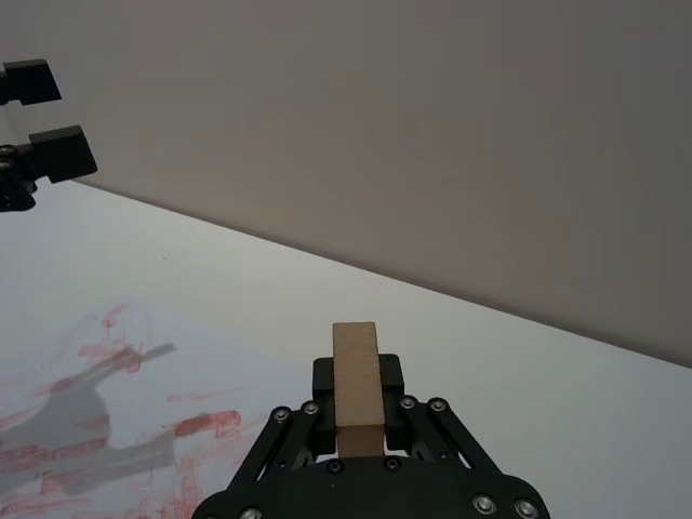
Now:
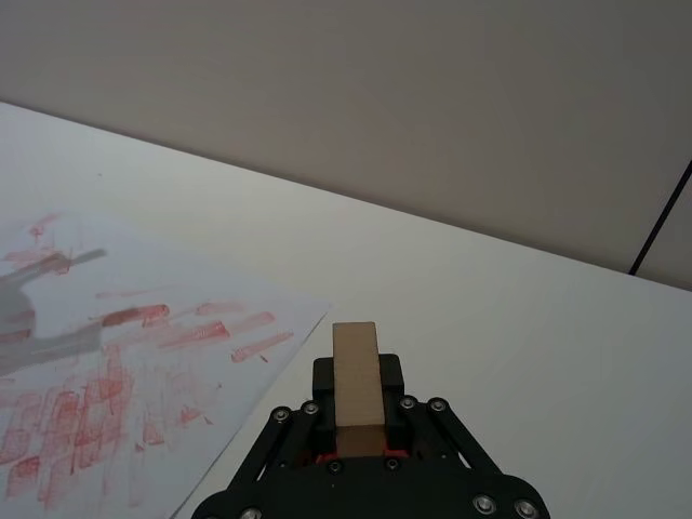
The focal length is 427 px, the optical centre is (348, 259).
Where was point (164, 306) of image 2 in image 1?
[235, 413]
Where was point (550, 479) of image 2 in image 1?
out of view
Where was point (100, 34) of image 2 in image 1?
[170, 124]
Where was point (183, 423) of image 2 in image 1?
out of view
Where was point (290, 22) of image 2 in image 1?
[355, 117]
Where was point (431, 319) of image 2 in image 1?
[513, 433]
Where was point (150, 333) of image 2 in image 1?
[223, 445]
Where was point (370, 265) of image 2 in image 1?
[441, 365]
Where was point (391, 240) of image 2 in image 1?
[460, 335]
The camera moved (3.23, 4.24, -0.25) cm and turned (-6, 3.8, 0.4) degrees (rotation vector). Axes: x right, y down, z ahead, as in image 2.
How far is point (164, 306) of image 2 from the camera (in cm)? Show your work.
Same point in image 1: (235, 413)
Lens distortion: small
Corrected for the turn = (235, 413) rotated by (6, -3.8, -0.4) degrees = (209, 367)
Disparity in y = 367 - 306 = 61 px
Pixels from centre = 367 - 259 = 108 px
Depth = (focal length * move down - pixels from centre * move ahead) / disparity = (427 * 4.24 - 108 * (-0.25)) / 61 = (1810.48 - (-27)) / 61 = 1837.48 / 61 = 30.1 cm
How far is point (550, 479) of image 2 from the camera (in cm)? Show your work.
Same point in image 1: out of view, so can't triangulate
Estimated depth: about 21.4 cm
